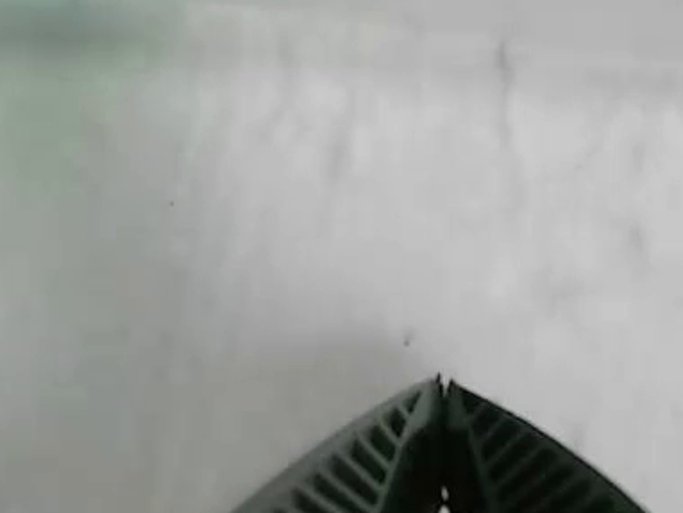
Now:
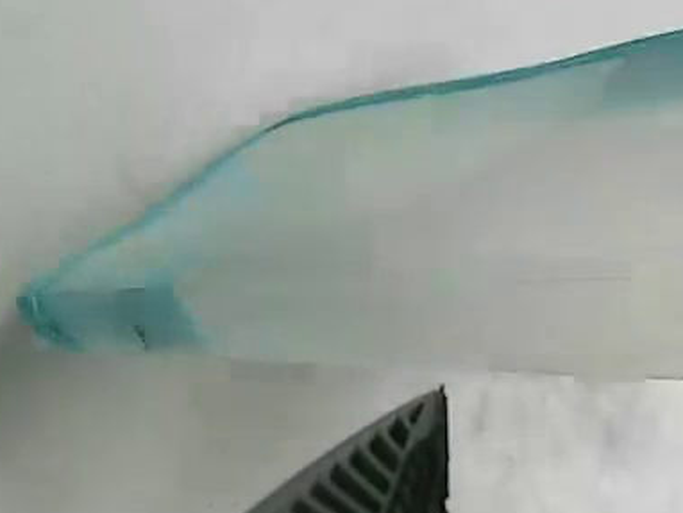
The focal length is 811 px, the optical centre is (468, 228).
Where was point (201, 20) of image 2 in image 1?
out of view
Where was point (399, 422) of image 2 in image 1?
on the gripper
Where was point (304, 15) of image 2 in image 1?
out of view
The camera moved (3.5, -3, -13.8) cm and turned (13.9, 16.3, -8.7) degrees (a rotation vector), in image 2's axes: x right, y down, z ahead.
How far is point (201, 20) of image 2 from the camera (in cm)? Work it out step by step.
Same point in image 1: out of view, so can't triangulate
Depth ≈ 29.4 cm
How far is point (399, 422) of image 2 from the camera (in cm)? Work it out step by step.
Same point in image 1: it moves with the camera, so can't triangulate
Depth ≈ 11.6 cm
